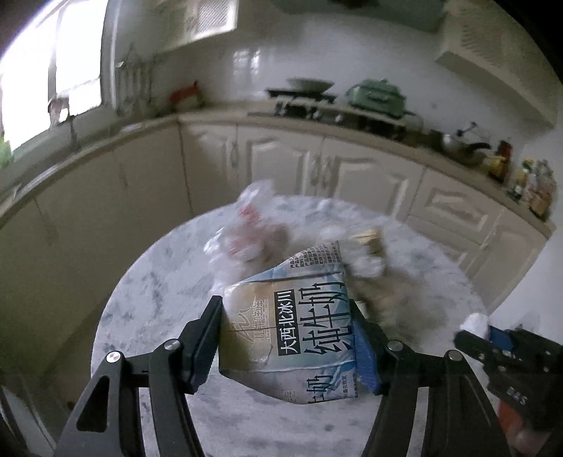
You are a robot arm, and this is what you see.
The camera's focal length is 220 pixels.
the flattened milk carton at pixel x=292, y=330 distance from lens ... 9 cm
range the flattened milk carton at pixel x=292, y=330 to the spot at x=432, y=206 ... 83 cm
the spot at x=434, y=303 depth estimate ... 24 cm
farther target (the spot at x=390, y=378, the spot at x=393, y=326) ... the spot at x=393, y=326
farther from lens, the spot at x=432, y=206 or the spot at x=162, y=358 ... the spot at x=432, y=206
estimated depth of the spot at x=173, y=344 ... 7 cm
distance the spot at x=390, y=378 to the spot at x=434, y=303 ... 25 cm
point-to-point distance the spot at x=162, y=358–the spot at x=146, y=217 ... 118 cm
